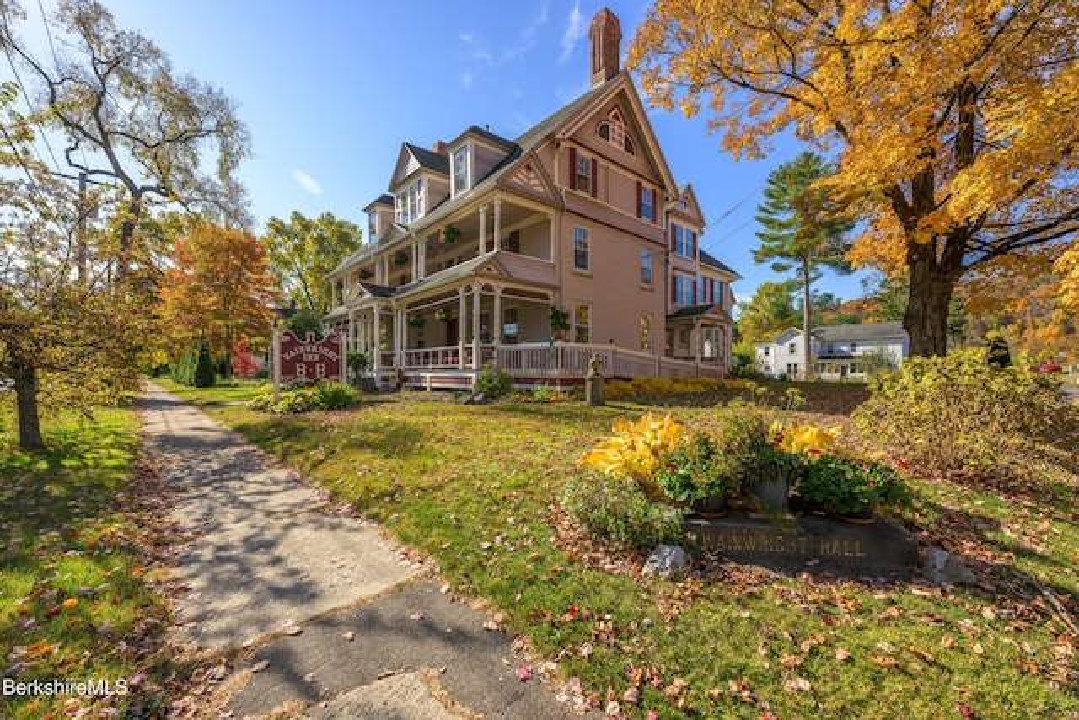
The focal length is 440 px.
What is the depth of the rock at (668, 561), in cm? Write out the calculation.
Edge pixels: (645, 561), (689, 561)
Physical span ≈ 35.5 cm
Span in the image = 689 - 645 = 44 px
Depth = focal length · physical span / span in the image = 440 · 35.5 / 44 = 355.0 cm
